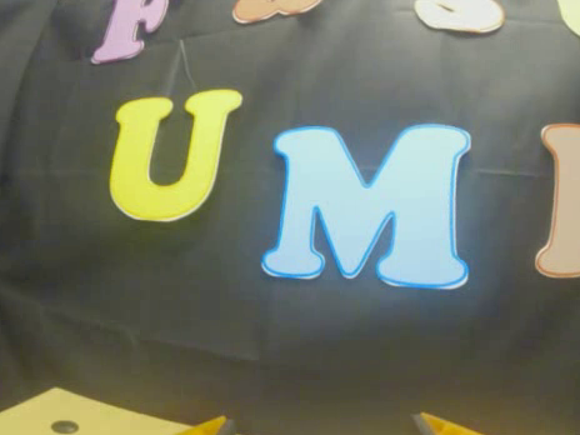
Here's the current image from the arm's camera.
I'd like to know the distance between the spot at (x=413, y=69) and the spot at (x=101, y=71). (in cm)
=> 75.0
I'd like the distance from the camera to the spot at (x=113, y=214). (in cm)
=> 78.1
how far is the spot at (x=361, y=26) from the spot at (x=113, y=214) in real life
(in cm)
=> 67.1
What is the depth value of the spot at (x=101, y=71)? (in cm)
=> 89.4
From where this photo was taken, how far away is the spot at (x=416, y=278)? (in cm)
=> 61.0
how about the spot at (x=560, y=335), is it farther than 100 centimetres from the camera
Answer yes or no.
=> no
Give me the range from the camera to the spot at (x=361, y=26). (in cm)
=> 73.6
